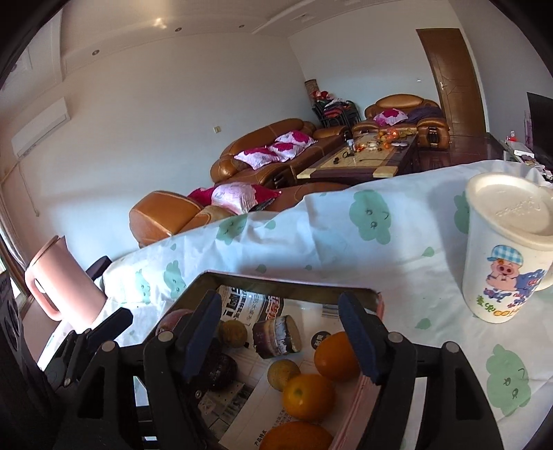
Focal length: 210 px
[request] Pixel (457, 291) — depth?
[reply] About 0.5 feet.
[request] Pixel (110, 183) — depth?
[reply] About 5.6 feet.
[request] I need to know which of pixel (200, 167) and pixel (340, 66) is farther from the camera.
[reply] Pixel (340, 66).
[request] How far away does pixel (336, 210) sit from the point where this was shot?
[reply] About 0.7 feet.
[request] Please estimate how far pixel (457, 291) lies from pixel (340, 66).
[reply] About 14.9 feet.
